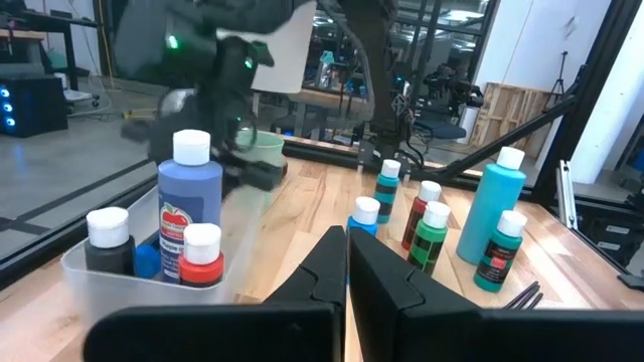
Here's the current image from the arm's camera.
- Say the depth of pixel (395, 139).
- about 72.2 cm
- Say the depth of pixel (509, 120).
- about 463.7 cm
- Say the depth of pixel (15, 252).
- about 31.8 cm
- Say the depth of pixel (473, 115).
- about 479.2 cm
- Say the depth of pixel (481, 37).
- about 438.8 cm
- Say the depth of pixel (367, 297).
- about 7.8 cm
